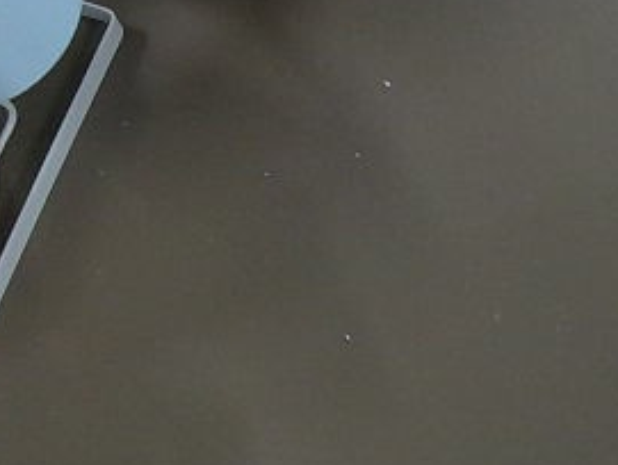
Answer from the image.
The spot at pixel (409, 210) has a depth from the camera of 428 mm.
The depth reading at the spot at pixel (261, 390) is 415 mm.
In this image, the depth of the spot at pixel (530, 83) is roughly 437 mm.
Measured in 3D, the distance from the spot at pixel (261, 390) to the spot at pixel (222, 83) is 131 mm.
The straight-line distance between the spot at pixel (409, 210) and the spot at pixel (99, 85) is 144 mm.
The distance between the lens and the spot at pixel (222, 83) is 451 mm.
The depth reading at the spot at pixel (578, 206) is 422 mm.
